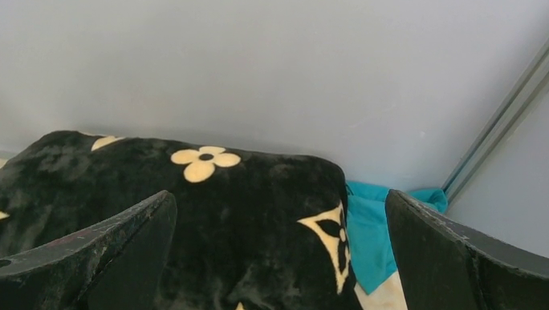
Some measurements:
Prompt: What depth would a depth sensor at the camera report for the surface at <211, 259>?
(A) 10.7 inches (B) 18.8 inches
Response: B

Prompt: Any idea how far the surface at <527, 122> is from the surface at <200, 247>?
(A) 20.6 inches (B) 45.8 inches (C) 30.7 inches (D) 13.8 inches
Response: A

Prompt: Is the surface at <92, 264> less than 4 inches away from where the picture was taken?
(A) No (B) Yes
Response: B

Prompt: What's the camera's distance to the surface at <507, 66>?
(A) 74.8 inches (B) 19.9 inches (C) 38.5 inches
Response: B

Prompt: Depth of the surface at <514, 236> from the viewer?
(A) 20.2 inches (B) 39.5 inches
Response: A

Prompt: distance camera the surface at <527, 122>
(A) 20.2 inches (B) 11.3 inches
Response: A

